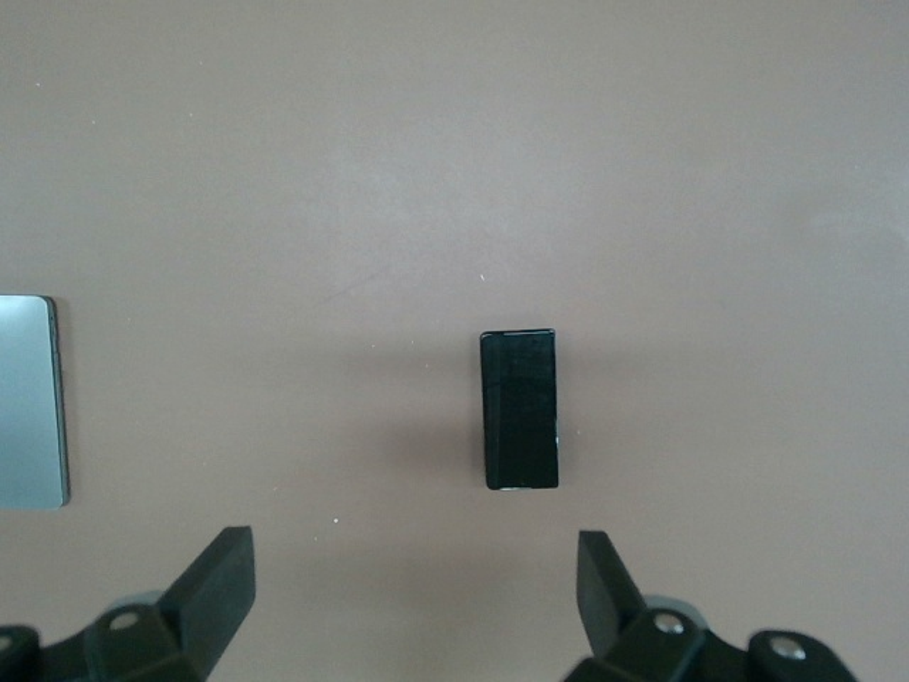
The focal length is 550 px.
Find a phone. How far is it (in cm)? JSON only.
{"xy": [33, 429], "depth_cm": 54.0}
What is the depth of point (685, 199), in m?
0.515
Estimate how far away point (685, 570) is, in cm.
56.1
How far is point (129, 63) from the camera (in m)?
0.499
